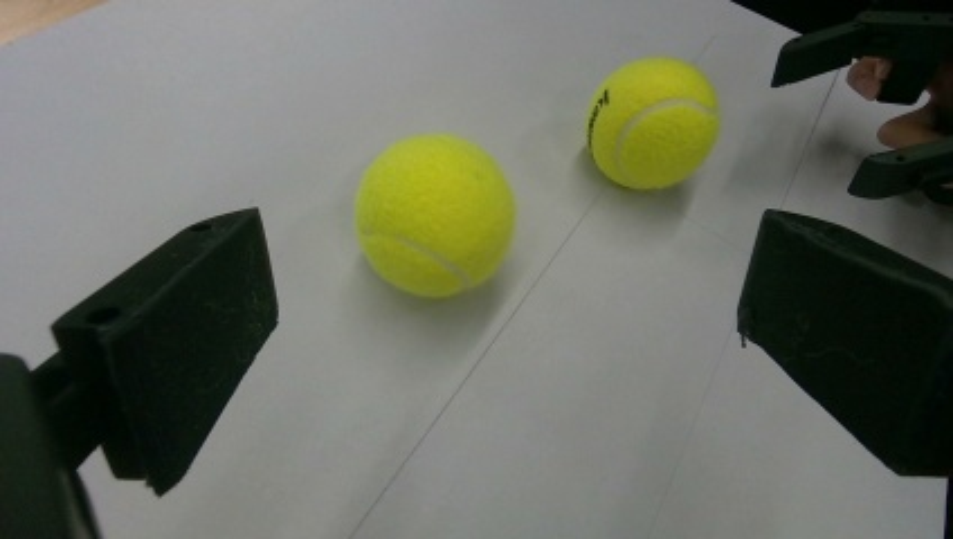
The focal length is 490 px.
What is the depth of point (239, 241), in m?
0.081
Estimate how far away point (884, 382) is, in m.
0.064
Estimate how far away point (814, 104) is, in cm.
35.1
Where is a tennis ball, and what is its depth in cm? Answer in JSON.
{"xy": [434, 207], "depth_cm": 17.4}
